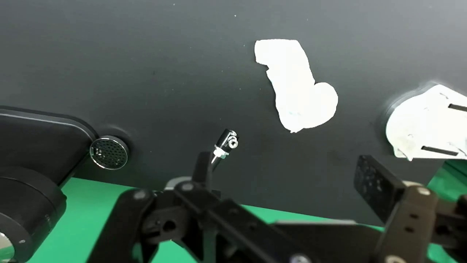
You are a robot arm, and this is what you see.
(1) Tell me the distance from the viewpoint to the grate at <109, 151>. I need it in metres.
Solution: Maybe 0.646 metres.
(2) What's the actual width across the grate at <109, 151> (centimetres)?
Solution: About 9.0 centimetres across.
